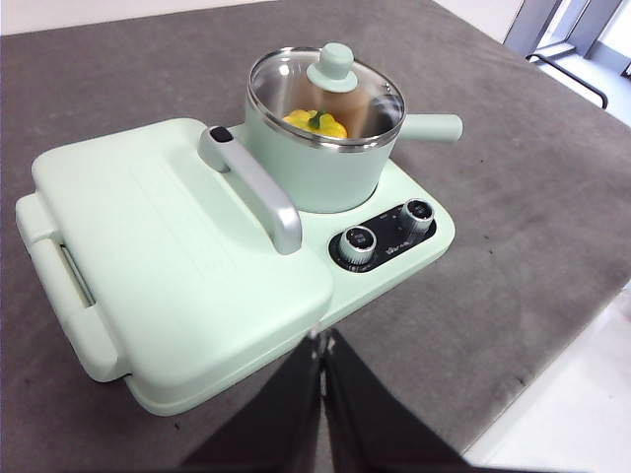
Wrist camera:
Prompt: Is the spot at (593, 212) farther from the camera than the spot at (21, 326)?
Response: yes

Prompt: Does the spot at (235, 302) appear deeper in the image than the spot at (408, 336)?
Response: no

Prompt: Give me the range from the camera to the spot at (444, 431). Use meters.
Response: 0.387m

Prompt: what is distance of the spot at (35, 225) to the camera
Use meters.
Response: 0.356m

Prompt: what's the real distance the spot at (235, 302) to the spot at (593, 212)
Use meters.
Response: 0.543m

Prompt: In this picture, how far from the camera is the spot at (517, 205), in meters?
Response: 0.613m

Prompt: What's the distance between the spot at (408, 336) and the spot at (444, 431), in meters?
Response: 0.091m

